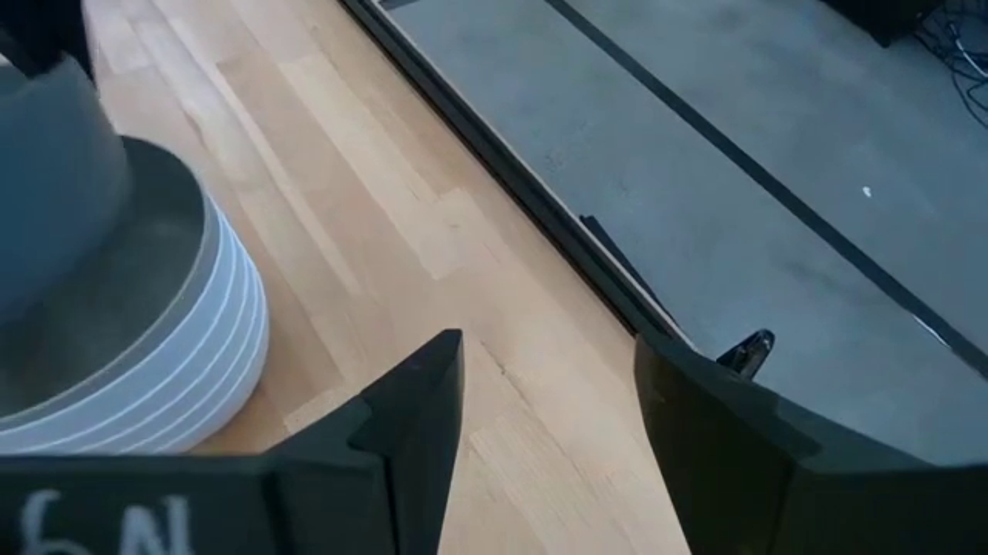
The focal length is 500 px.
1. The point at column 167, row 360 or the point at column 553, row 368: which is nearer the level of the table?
The point at column 553, row 368 is lower.
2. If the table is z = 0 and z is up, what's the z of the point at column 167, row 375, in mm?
It's 106 mm up.
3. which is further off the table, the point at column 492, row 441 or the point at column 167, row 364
The point at column 167, row 364 is higher.
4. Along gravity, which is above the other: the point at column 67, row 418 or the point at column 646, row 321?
It's the point at column 67, row 418.
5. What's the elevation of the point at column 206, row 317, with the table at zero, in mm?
It's 106 mm up.
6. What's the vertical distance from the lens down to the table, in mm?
It's 342 mm up.
